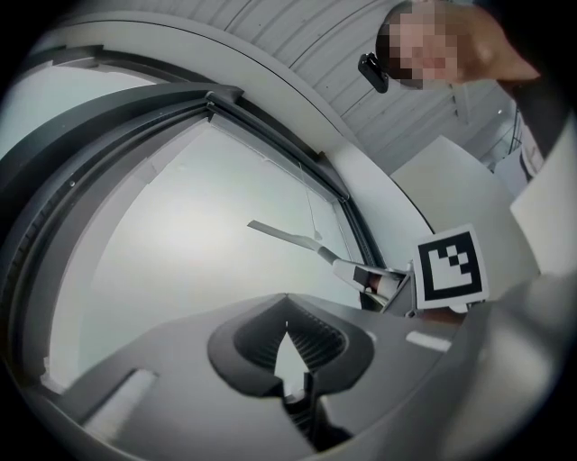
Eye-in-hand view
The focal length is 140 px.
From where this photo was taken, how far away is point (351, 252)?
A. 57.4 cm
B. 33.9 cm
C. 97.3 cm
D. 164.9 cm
A
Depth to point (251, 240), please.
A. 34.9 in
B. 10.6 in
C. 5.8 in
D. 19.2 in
B
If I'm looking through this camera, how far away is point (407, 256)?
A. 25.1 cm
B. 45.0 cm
B
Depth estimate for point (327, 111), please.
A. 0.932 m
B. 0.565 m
A
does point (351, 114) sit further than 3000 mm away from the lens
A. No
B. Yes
A
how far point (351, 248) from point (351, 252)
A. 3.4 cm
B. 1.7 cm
B
